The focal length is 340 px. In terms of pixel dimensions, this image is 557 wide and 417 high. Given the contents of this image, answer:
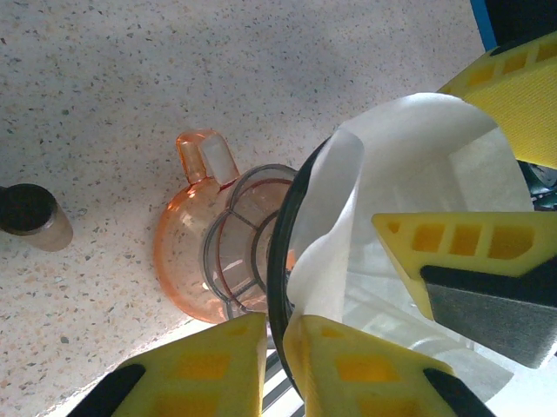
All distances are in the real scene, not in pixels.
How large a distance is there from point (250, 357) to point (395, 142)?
0.08 metres

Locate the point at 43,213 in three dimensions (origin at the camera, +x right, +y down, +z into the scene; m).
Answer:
(-0.085, 0.002, 0.121)

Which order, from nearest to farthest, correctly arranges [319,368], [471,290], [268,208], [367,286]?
[319,368]
[471,290]
[367,286]
[268,208]

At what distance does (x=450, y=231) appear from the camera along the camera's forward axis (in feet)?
0.34

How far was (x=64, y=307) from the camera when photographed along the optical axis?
199mm

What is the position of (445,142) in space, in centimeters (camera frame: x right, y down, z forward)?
(5.8, -2.3, 11.8)

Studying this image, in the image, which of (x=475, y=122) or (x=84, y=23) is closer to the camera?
(x=475, y=122)

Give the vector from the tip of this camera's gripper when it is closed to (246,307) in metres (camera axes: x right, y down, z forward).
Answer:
(-0.016, 0.012, 0.064)

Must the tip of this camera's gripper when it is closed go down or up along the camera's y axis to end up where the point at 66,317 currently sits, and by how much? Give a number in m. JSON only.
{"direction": "down", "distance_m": 0.031}

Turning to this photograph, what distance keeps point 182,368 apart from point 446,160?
114 mm

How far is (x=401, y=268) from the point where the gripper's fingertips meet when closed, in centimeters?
4.3

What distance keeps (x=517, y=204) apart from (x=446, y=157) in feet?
0.11

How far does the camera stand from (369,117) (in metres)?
0.09

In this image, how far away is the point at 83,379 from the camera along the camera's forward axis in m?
0.20

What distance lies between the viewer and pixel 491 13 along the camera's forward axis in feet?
1.70

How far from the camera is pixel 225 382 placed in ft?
0.19

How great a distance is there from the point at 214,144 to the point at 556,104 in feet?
0.48

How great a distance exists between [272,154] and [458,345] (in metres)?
0.20

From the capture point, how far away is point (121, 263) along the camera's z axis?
217 mm

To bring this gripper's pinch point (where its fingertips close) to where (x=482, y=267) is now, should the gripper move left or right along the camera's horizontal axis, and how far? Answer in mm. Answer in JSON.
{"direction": "right", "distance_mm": 53}

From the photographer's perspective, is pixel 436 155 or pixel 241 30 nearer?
pixel 436 155

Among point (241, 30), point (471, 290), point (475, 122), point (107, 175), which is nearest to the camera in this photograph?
point (471, 290)

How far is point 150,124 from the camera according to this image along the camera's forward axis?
0.768 ft

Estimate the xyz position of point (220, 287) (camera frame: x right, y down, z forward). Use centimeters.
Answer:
(-2.6, 3.6, 15.5)

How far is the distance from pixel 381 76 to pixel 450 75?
0.14m

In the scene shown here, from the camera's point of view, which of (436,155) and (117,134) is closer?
(436,155)

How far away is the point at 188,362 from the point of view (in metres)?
0.07
